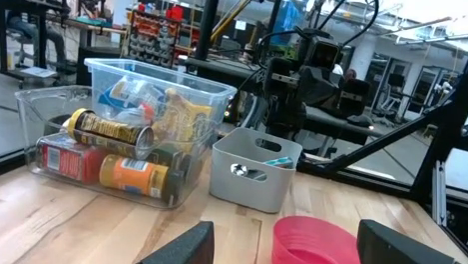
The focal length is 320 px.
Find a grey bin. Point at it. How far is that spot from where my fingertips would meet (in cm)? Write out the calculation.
Where the fingertips would meet: at (288, 234), depth: about 11.0 cm
Grey bin: at (253, 188), depth: about 51.7 cm
Forward = object depth - fingertip depth = 51.7 - 11.0 = 40.7 cm
Right of the fingertips: about -1.7 cm
Down from the fingertips: about -0.1 cm
Straight-line distance = sqrt(forward^2 + right^2 + down^2) = sqrt(40.7^2 + (-1.7)^2 + (-0.1)^2) = 40.7 cm
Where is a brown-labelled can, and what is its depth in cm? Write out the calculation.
Location: (126, 139)
Opposite edges: (69, 122), (151, 144)
Size in the image = sqrt((151 - 69)^2 + (144 - 122)^2) = 85 px
Physical size: about 11.4 cm
Distance = focal length * physical size / size in the image = 320 * 11.4 / 85 = 42.9 cm
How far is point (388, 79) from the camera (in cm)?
415.2
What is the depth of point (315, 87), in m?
0.517
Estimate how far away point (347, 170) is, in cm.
78.8
